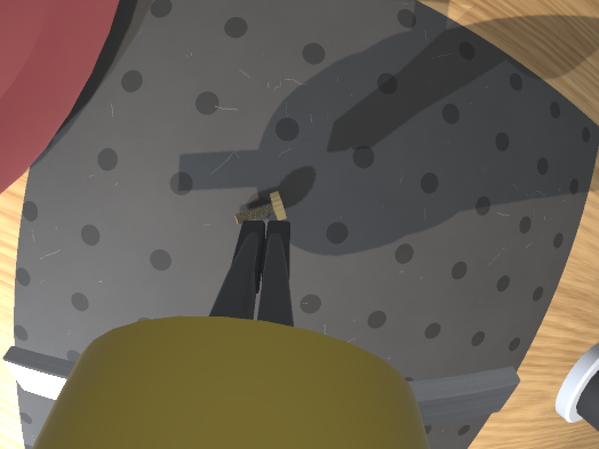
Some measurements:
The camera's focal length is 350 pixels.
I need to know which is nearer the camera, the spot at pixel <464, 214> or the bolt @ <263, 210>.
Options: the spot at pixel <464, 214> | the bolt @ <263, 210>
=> the bolt @ <263, 210>
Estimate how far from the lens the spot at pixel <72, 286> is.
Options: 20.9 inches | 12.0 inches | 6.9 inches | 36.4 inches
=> 6.9 inches
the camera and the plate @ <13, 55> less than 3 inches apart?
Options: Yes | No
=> No
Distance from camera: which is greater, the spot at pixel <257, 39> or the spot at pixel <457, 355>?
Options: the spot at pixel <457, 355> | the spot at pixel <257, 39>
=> the spot at pixel <457, 355>
